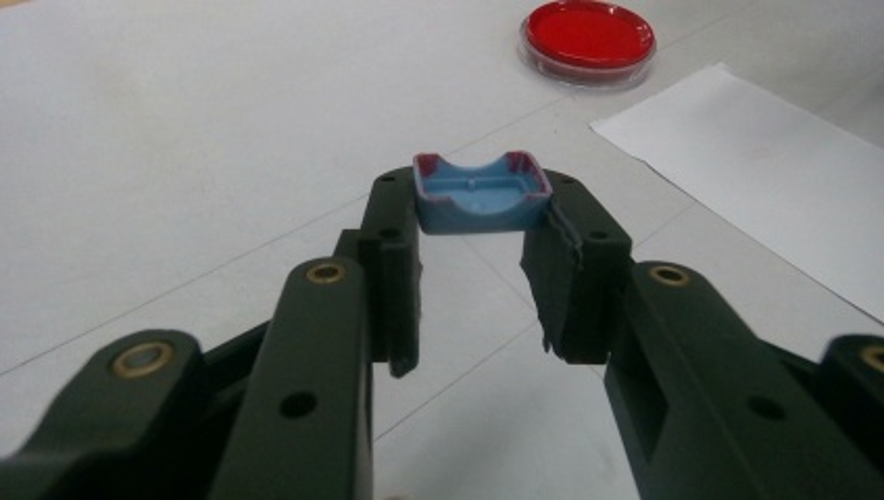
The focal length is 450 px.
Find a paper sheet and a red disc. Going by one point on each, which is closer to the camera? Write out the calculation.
Paper sheet: pixel (780, 171), depth ≈ 21.8 cm
Red disc: pixel (586, 34), depth ≈ 27.0 cm
Comparison: 21.8 < 27.0
Answer: paper sheet
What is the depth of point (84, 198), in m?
0.199
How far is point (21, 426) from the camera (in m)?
0.138
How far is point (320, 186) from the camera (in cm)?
20.7
